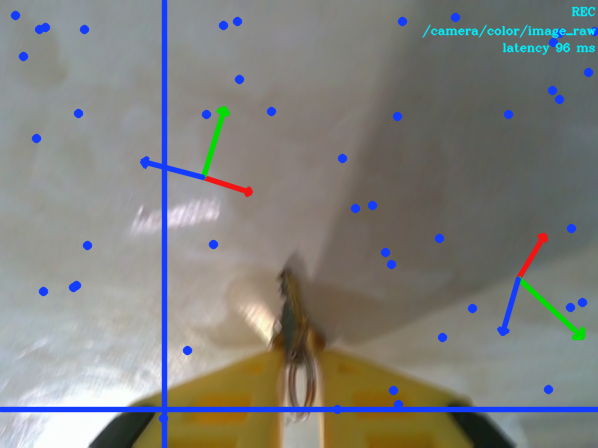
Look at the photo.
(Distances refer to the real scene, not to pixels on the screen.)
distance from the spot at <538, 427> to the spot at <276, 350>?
Somewhere around 81 mm.
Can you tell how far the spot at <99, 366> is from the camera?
Estimated at 103 mm.
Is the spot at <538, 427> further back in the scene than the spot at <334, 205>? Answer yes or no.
Yes.
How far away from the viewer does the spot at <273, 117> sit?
It's roughly 62 mm from the lens.
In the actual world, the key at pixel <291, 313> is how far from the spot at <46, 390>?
Close to 86 mm.
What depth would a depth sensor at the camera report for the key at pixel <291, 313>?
It's 85 mm away.
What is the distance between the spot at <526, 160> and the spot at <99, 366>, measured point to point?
Roughly 115 mm.
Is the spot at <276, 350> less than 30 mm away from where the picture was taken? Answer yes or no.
No.
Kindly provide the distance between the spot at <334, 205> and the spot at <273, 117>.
The distance is about 20 mm.
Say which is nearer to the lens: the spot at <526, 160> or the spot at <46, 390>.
The spot at <526, 160> is closer to the camera.
